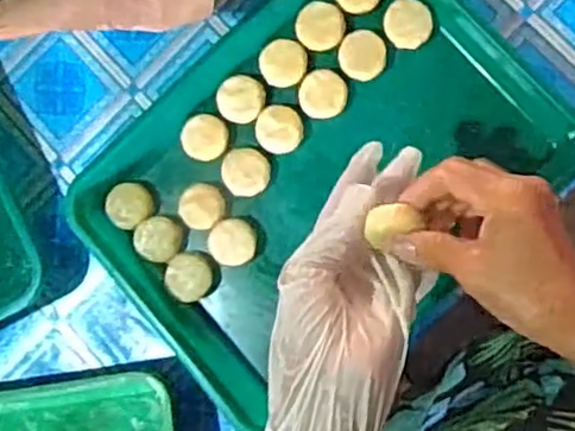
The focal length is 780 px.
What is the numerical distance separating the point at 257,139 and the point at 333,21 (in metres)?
0.117

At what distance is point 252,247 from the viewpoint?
0.663m

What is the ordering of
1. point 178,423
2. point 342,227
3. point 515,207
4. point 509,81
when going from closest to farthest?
point 515,207, point 342,227, point 509,81, point 178,423

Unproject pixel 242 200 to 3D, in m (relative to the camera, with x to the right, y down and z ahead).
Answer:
(-0.037, -0.014, 0.666)

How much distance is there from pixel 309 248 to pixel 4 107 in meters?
0.397

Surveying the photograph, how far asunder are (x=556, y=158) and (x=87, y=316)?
42.7 cm

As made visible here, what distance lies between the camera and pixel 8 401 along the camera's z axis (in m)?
0.711

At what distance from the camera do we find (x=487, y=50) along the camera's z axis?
620mm

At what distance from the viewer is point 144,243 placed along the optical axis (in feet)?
2.222

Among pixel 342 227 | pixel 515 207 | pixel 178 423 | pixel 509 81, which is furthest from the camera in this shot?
pixel 178 423

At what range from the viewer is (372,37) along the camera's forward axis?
640mm

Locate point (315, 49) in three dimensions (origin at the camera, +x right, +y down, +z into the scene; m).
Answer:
(0.024, -0.141, 0.652)

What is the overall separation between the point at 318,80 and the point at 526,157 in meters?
0.182

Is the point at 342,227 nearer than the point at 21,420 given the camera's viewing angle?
Yes

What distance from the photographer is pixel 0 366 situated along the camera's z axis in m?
0.729

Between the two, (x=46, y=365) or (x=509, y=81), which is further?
(x=46, y=365)

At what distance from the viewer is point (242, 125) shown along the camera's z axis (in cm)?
67.0

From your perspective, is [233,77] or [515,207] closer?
[515,207]

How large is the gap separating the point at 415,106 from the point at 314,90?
0.280 ft

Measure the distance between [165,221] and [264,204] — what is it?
0.086 metres

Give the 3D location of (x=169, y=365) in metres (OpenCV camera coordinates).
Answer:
(-0.102, 0.130, 0.694)

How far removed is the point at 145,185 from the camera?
2.255 ft

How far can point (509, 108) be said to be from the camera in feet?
2.023
